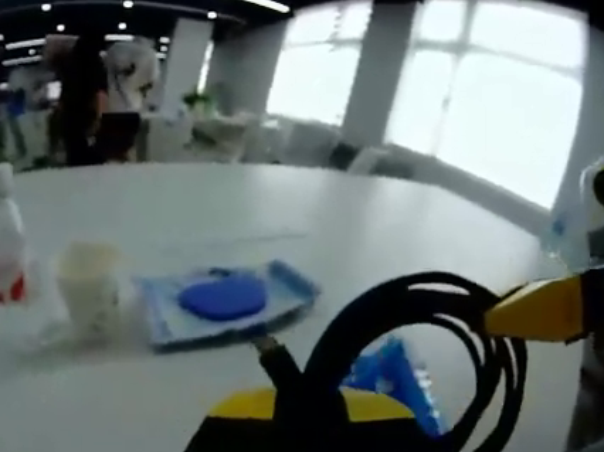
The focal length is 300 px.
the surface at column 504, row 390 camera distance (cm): 27
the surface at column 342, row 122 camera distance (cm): 320
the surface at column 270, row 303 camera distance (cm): 35
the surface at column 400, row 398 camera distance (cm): 25
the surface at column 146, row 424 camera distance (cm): 17
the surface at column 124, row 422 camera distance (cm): 17
